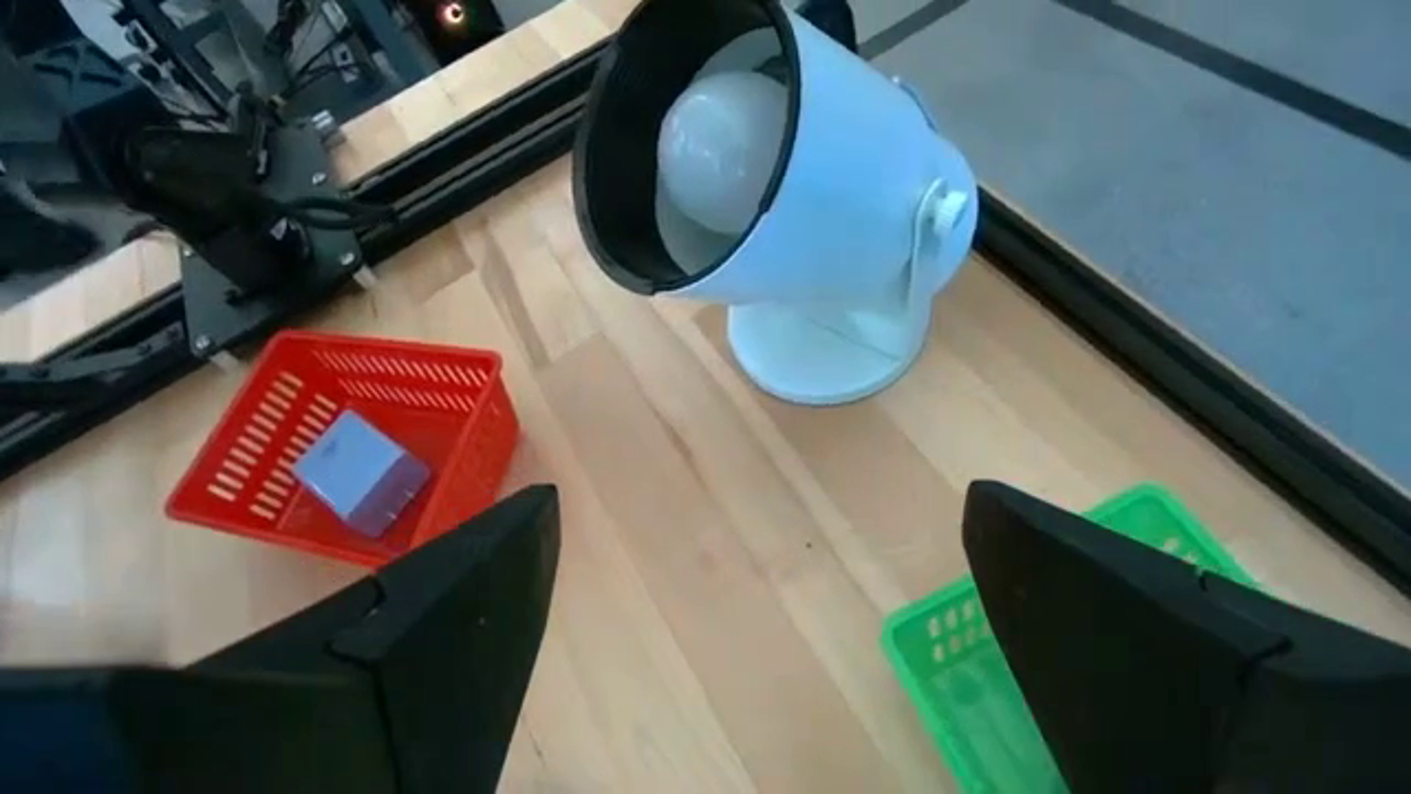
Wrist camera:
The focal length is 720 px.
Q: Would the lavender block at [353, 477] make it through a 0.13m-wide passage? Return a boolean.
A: true
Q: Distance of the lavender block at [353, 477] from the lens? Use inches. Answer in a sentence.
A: The estimated depth of the lavender block at [353, 477] from the camera is 14.5in.
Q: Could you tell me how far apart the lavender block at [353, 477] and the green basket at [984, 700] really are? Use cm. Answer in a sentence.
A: The distance from the lavender block at [353, 477] to the green basket at [984, 700] is 31.3cm.
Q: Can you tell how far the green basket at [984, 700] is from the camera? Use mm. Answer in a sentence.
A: The green basket at [984, 700] lies at roughly 274mm from the camera.
